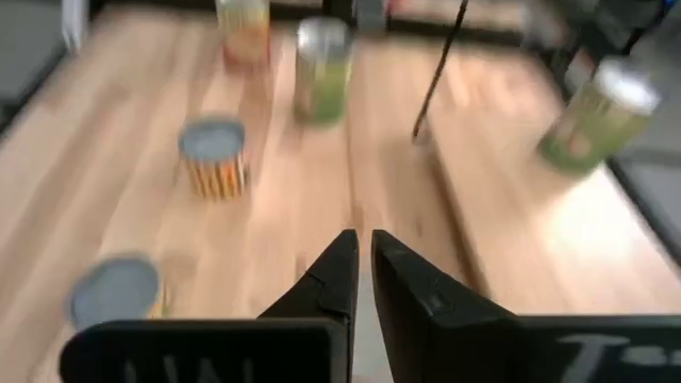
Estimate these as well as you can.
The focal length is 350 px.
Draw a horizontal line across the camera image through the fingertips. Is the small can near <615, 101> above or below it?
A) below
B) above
B
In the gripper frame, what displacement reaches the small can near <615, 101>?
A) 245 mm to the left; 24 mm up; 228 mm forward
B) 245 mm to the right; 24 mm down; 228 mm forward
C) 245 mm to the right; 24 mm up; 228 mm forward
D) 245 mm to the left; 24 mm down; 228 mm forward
C
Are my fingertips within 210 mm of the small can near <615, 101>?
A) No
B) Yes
A
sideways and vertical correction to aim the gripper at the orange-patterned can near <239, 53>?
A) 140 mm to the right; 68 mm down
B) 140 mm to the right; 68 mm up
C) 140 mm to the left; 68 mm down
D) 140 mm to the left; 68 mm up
D
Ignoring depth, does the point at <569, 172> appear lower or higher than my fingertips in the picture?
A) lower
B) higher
B
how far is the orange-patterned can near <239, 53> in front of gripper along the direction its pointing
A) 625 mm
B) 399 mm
B
